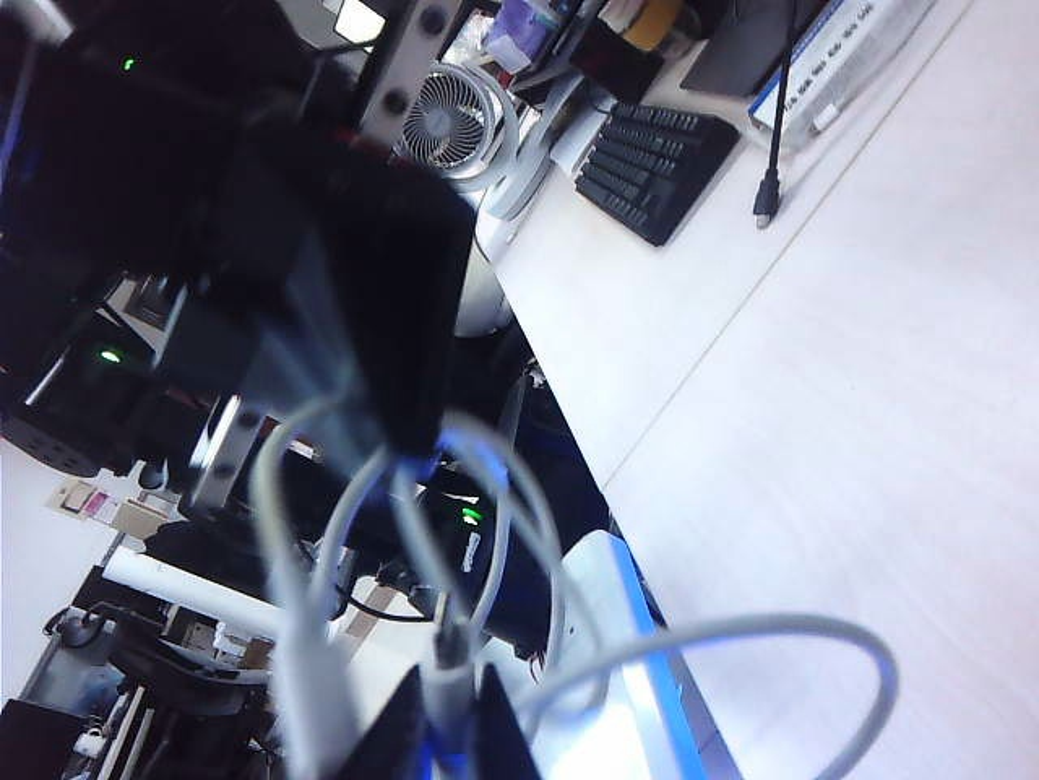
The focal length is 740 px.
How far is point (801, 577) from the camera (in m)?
0.399
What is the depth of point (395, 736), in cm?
8.0
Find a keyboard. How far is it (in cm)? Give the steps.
Position in the image: (655, 158)
Endpoints: (613, 216), (683, 112)
Apparent span = √((683 − 613)² + (216 − 112)²) = 125 px
Real span ≈ 13.5 cm
Depth = focal length × real span / apparent span = 740 × 13.5 / 125 = 79.9 cm
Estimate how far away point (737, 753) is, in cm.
37.9
